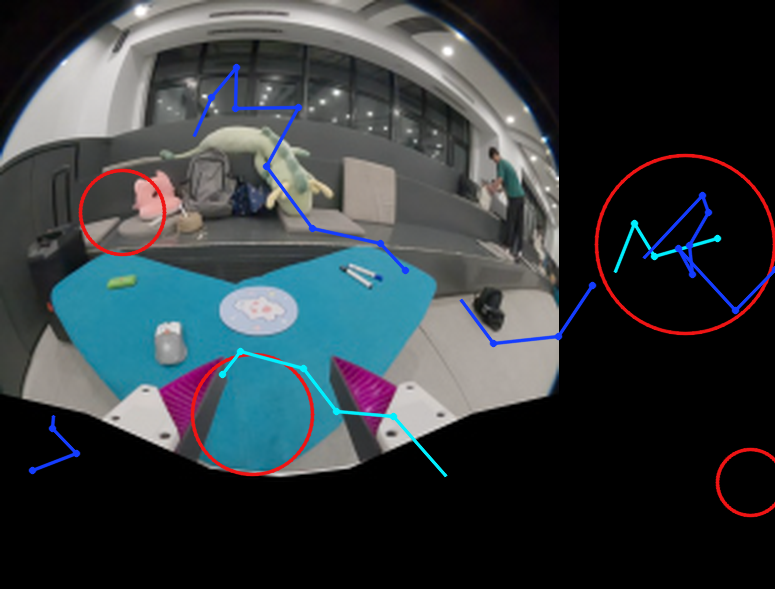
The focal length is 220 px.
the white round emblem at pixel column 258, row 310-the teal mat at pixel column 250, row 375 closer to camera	the teal mat
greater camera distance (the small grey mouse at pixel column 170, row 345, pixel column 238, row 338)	pixel column 238, row 338
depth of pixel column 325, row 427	0.302 m
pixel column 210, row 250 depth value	0.946 m
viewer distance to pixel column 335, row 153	1.800 m
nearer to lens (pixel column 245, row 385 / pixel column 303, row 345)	pixel column 245, row 385
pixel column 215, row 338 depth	0.470 m
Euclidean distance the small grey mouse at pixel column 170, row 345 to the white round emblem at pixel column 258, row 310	0.243 m
